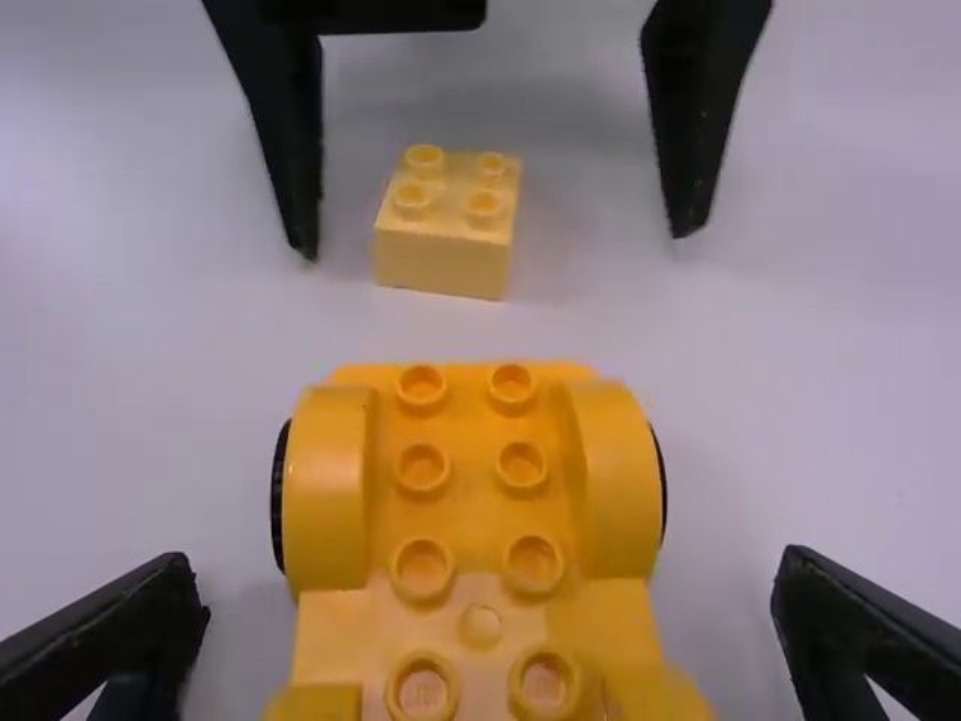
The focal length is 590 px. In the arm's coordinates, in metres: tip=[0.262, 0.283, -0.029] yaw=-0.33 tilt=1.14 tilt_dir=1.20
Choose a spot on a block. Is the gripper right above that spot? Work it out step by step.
Block: at (448, 211)
Where the gripper would land: (486, 583)
Gap right in the image ≈ -0.009 m
Gap up in the image ≈ 0.084 m
Image right, in the arm's axes = (cos(yaw), sin(yaw)) = (cos(-0.33), sin(-0.33)) = (0.946, -0.324)
Image up, in the arm's axes = (-sin(yaw), cos(yaw)) = (0.324, 0.946)
Move = gap right · image right + gap up · image up = -0.009 · (0.946, -0.324) + 0.084 · (0.324, 0.946) = (0.019, 0.082) m
Target = tip + move = (0.262, 0.283) + (0.019, 0.082) = (0.281, 0.365) m
Length of the move = √(0.019² + 0.082²) = 0.084 m
Lined up (within 0.02 m)? 0.084 ≥ 0.02, so no
